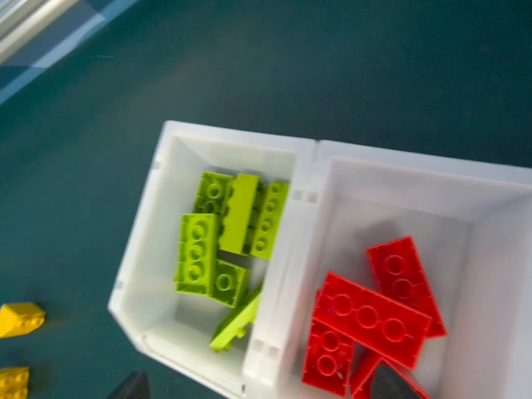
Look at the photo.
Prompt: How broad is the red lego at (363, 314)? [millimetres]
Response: Somewhere near 32 millimetres.

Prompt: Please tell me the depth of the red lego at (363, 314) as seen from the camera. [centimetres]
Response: 17.9 centimetres from the camera.

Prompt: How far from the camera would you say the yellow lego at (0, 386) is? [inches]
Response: Around 11.5 inches.

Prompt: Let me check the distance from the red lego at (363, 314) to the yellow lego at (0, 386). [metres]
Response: 0.372 metres

